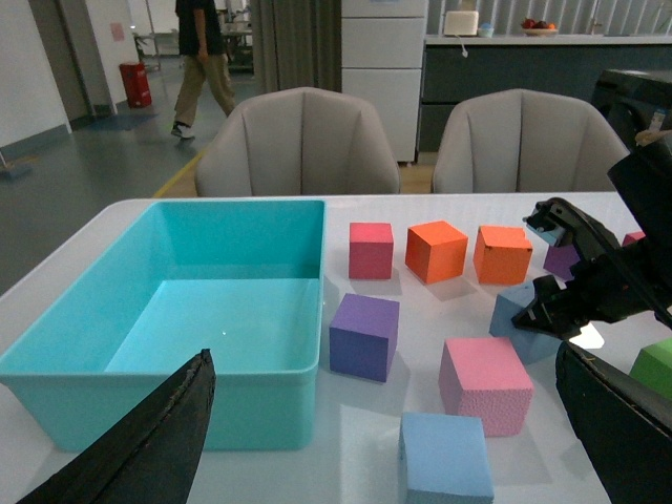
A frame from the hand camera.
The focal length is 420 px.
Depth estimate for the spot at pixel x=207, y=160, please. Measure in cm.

97.8 cm

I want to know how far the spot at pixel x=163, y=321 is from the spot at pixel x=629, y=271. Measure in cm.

48.0 cm

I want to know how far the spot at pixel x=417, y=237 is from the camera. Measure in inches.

22.5 in

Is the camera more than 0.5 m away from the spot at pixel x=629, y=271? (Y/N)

N

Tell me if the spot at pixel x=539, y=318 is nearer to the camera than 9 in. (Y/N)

N

